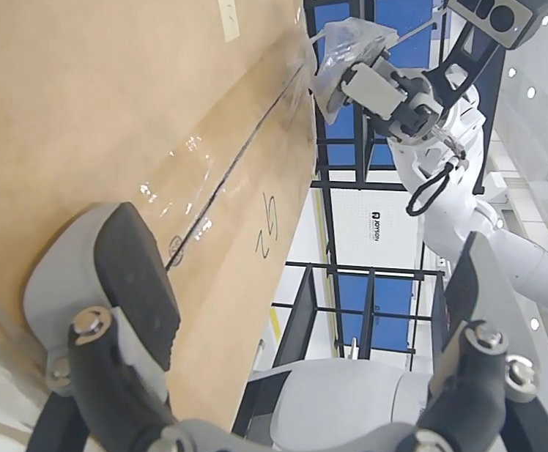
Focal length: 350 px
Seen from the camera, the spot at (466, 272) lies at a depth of 10.2 centimeters.
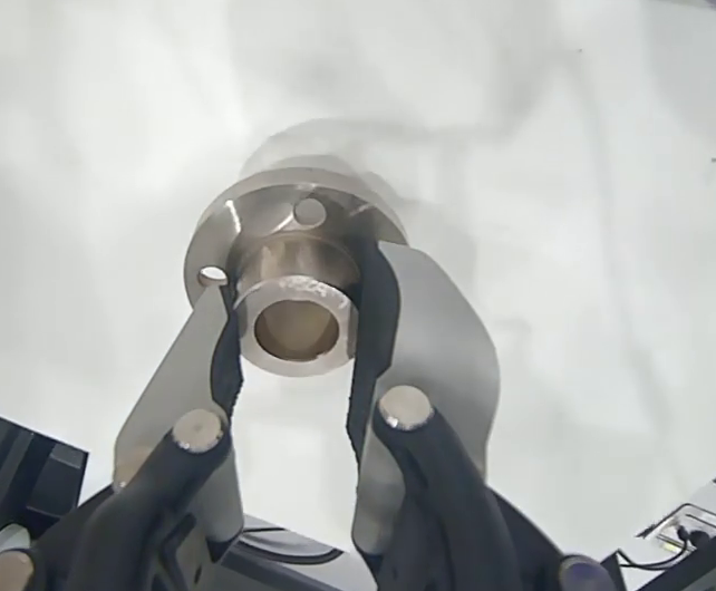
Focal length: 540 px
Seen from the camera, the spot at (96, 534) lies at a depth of 7.0 centimeters.
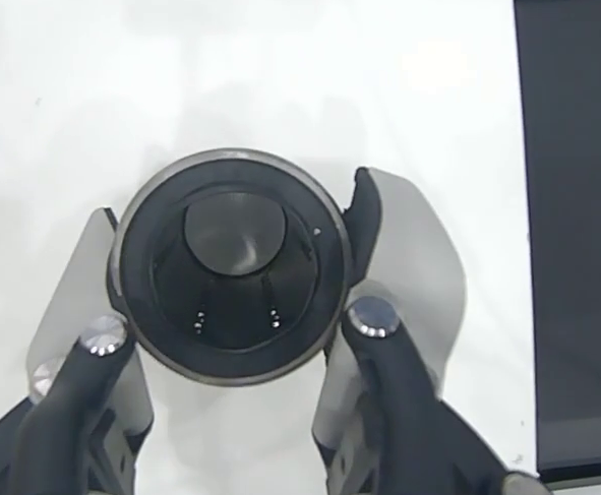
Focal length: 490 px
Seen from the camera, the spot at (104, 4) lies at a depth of 15.1 centimeters.
